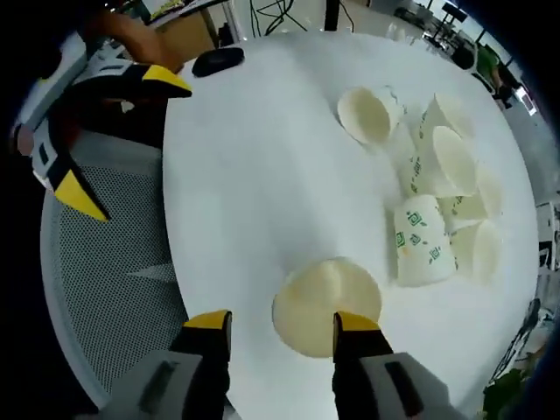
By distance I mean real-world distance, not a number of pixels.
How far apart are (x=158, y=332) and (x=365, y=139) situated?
37.3 cm

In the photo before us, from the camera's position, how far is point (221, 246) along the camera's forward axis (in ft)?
0.646

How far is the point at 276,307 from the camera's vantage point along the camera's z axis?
0.103 m

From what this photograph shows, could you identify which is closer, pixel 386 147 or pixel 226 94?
pixel 386 147

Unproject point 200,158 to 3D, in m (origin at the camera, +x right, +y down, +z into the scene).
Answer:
(-0.103, -0.085, 0.211)

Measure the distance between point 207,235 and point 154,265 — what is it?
10.4 cm

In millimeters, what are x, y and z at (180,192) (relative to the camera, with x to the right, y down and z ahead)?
(-128, -40, 208)

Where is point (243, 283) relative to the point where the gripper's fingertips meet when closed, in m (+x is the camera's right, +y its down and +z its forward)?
(-0.052, 0.009, 0.063)

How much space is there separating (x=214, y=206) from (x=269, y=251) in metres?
0.081

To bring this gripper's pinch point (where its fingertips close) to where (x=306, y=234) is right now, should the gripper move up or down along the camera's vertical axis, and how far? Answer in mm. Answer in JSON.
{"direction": "up", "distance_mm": 45}

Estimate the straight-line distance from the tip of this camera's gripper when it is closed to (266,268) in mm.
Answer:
69

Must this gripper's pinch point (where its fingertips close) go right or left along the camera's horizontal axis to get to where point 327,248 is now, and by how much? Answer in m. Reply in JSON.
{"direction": "right", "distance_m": 0.038}

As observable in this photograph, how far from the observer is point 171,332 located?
0.199 m

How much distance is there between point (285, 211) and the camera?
196 mm

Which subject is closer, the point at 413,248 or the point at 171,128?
the point at 413,248

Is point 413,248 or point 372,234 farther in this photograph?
point 372,234

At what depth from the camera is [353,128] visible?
19.1cm

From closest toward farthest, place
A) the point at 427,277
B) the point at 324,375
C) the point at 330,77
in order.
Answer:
the point at 427,277 < the point at 324,375 < the point at 330,77

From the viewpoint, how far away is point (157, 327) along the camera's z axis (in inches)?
7.19

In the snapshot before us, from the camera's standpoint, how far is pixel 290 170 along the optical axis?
7.88 inches

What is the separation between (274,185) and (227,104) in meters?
0.150

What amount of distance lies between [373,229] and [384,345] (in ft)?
0.477

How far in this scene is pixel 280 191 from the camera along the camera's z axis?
0.198 m

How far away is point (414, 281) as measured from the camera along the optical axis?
129 millimetres

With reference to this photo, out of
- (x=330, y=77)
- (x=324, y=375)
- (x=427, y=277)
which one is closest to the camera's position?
(x=427, y=277)

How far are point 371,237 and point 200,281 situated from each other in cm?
20.1

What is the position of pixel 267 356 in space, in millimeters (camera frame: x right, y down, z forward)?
(-16, 158, 179)
